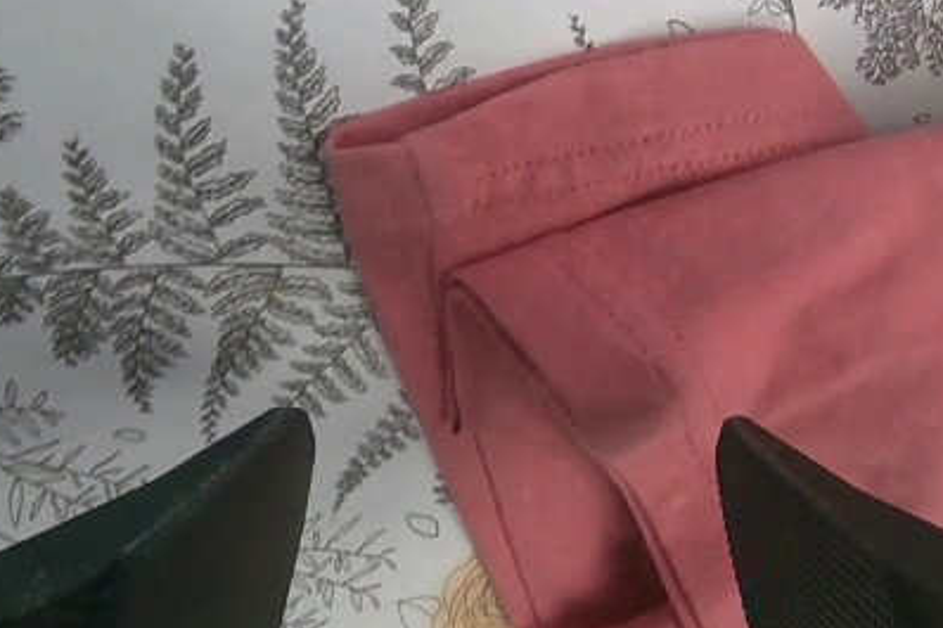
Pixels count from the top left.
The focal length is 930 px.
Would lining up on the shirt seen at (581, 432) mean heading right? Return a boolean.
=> true
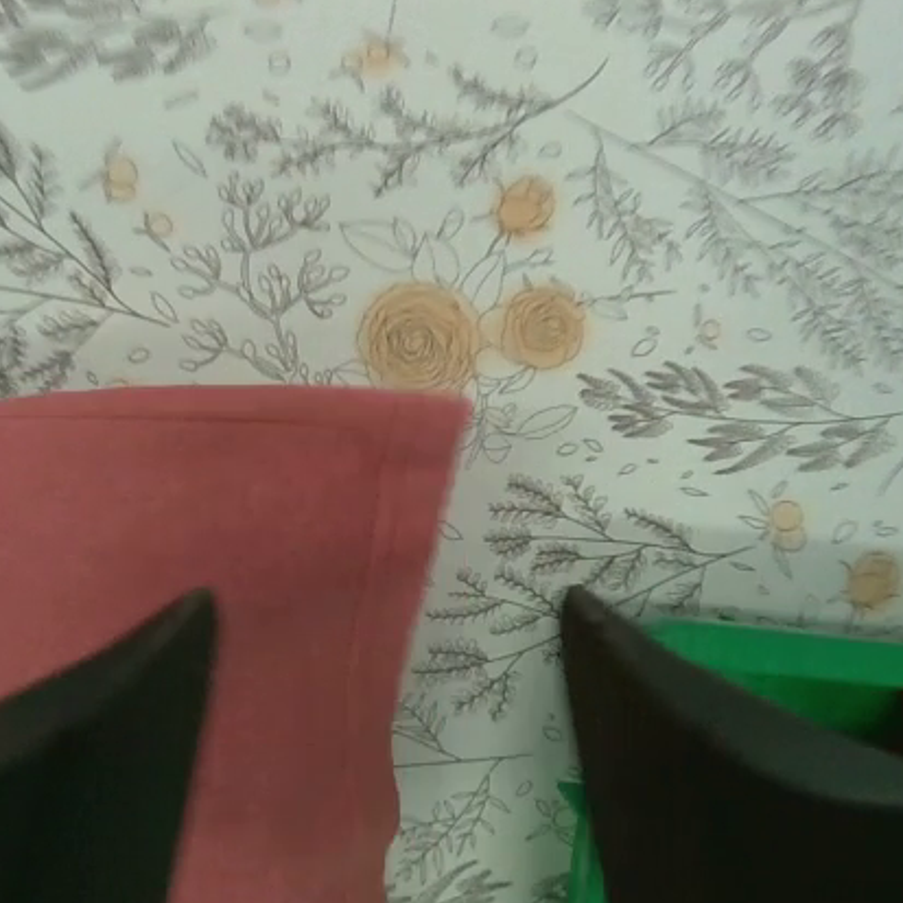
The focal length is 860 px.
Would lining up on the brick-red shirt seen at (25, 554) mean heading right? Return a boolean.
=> false
